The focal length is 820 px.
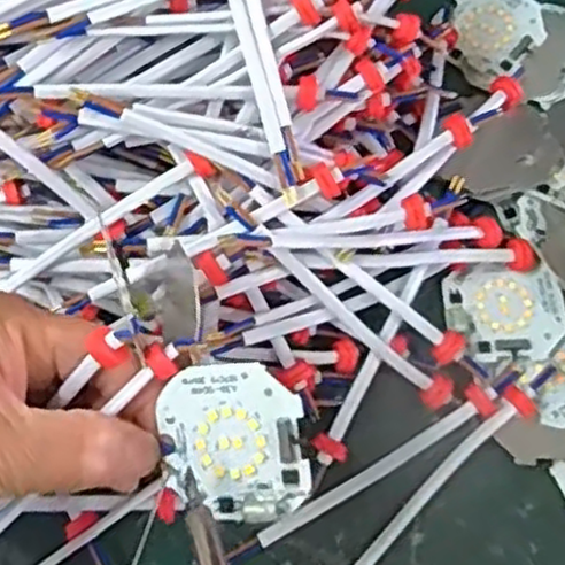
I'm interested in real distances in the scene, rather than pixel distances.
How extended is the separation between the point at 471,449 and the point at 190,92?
0.177 metres

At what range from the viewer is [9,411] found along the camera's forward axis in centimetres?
24.5

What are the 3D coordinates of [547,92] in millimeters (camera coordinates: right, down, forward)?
(122, -89, 378)

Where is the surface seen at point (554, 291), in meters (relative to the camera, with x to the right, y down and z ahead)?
(0.112, 0.002, 0.352)

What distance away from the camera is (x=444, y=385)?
336mm

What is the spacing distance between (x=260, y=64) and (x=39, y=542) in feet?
0.653

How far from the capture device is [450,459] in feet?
1.109

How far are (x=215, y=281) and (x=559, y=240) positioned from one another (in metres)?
0.148

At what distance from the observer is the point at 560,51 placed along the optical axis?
15.05 inches

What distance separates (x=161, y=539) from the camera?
0.331 metres

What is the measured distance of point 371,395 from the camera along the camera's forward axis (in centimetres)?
34.6

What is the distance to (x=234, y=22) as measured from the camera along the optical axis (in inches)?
11.49

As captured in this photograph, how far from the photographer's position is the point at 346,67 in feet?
1.029

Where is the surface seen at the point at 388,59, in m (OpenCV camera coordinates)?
(0.041, -0.087, 0.310)

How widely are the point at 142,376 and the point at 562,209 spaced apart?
0.194 metres

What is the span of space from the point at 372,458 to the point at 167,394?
0.106m

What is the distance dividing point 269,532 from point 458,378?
96 mm

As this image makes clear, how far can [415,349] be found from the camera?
0.344 m
